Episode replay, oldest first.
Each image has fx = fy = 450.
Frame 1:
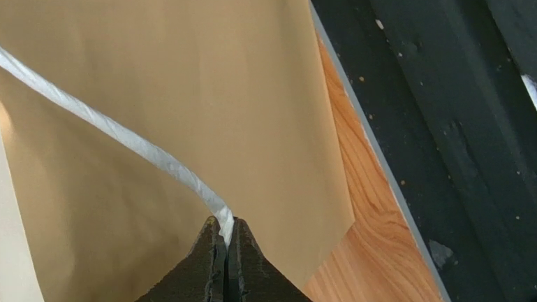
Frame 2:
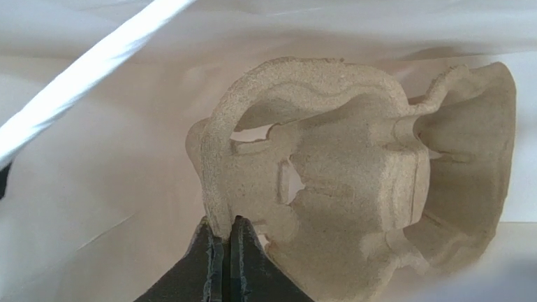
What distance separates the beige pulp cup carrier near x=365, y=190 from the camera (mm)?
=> Roughly 148 mm.
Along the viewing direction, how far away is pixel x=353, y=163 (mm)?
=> Roughly 150 mm.
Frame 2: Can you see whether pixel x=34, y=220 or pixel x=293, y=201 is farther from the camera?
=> Pixel x=293, y=201.
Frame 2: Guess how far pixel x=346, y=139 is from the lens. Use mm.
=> Roughly 151 mm.
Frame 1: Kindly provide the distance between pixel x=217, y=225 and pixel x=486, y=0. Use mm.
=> Roughly 234 mm.
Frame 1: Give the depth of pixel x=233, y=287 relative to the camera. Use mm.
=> Roughly 90 mm.
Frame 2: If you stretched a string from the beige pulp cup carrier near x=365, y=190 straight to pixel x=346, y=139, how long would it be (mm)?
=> Roughly 18 mm.
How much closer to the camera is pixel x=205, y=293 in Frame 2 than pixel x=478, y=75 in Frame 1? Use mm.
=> 209 mm.
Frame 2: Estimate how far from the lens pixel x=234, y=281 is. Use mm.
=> Roughly 92 mm.
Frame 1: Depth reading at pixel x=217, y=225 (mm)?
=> Roughly 131 mm.
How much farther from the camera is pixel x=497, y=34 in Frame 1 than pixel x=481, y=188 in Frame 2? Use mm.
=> 81 mm.
